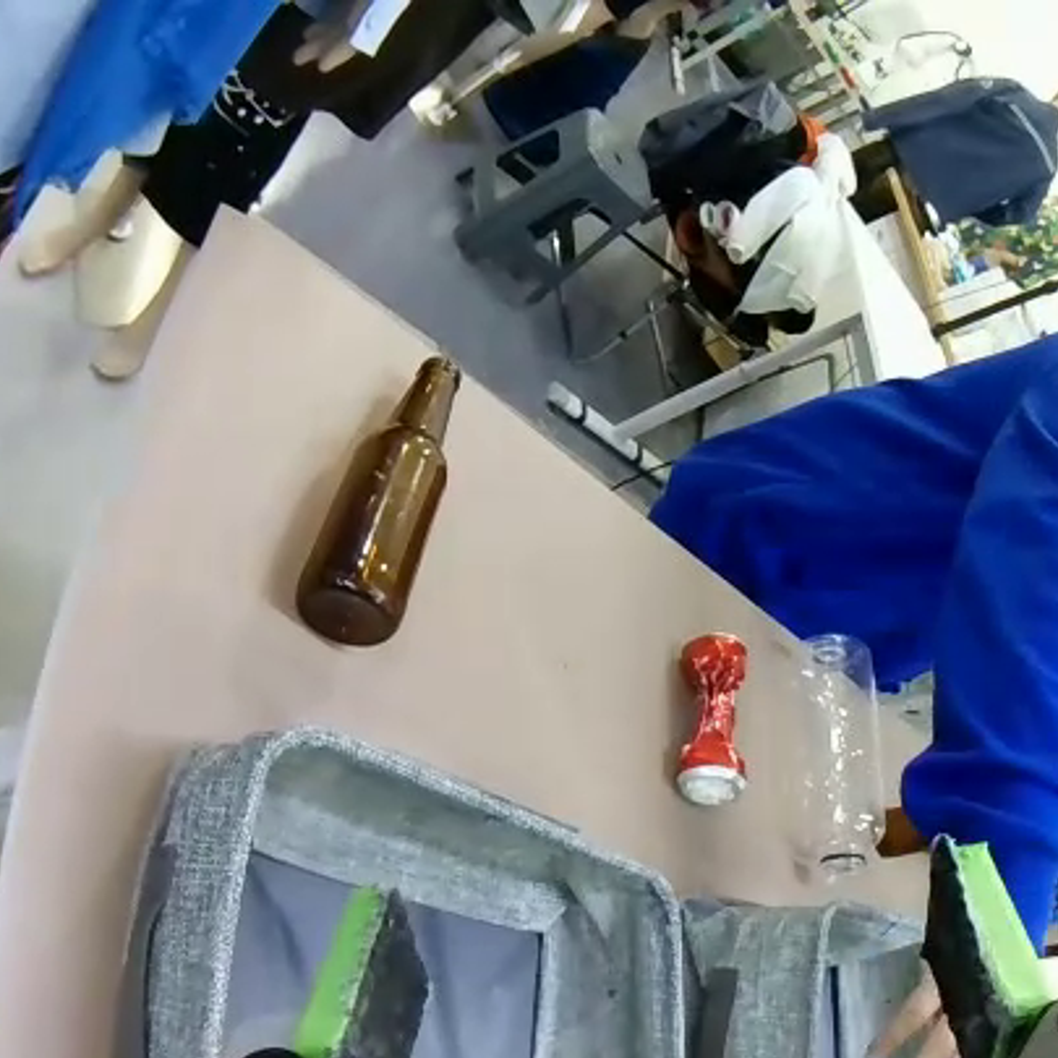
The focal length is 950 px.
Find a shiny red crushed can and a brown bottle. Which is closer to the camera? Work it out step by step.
Shiny red crushed can: at (714, 659), depth ≈ 72.4 cm
Brown bottle: at (359, 573), depth ≈ 44.0 cm
Compare the depths: 44.0 < 72.4
Closer to the camera: brown bottle
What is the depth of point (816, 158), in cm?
249.1
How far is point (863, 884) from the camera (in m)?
0.893
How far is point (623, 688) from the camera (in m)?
0.672
